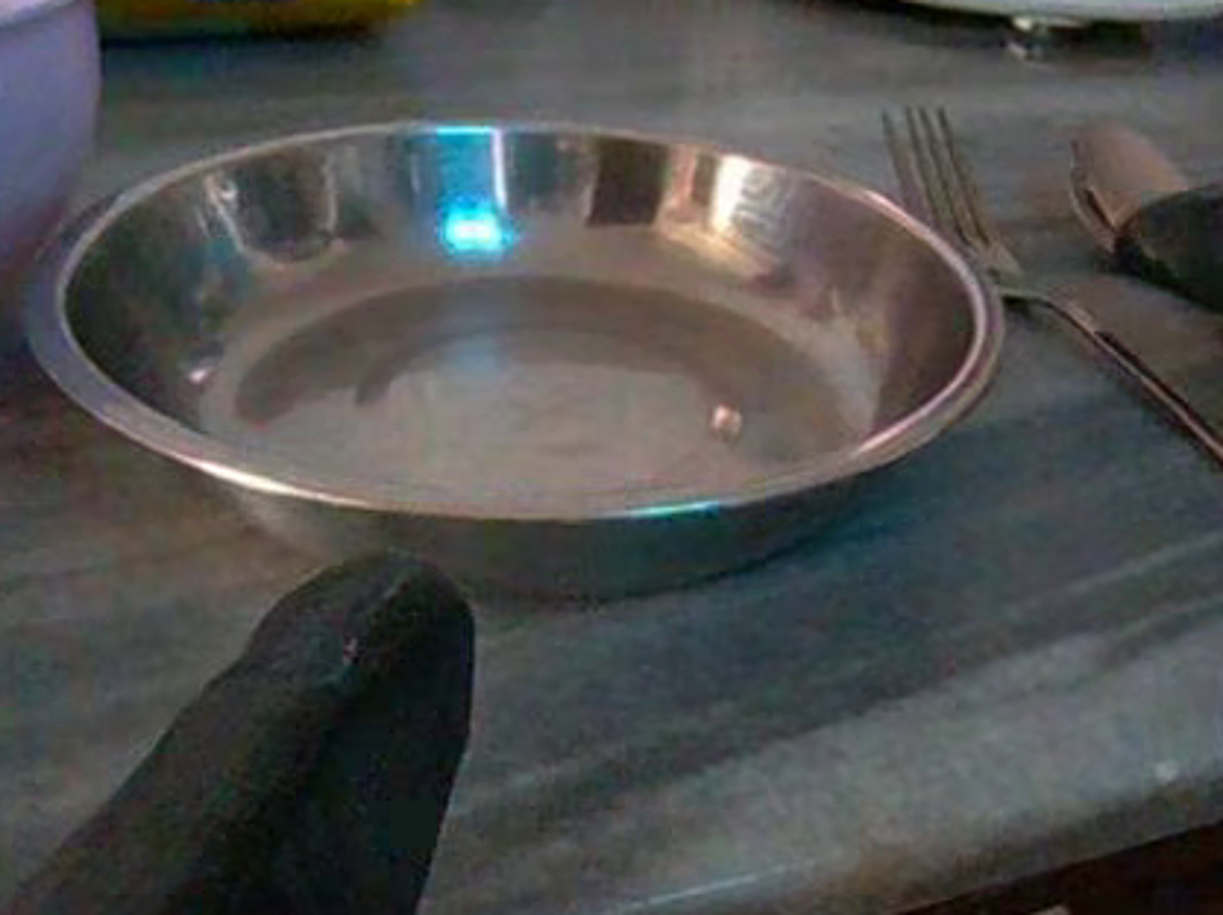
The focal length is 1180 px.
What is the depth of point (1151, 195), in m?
0.300
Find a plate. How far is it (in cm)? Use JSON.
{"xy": [517, 335], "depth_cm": 23.4}
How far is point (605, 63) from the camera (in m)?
0.417
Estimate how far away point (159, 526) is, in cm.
17.9
